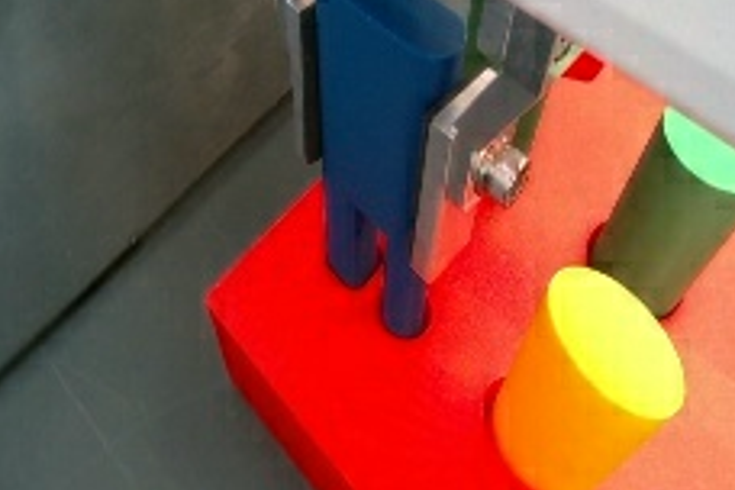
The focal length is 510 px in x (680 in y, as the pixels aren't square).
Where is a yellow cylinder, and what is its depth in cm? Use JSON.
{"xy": [594, 378], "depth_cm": 11.8}
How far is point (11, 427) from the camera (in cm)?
21.5
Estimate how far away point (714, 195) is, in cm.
14.4
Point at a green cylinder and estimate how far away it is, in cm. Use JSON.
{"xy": [688, 191], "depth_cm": 14.8}
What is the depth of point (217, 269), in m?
0.25
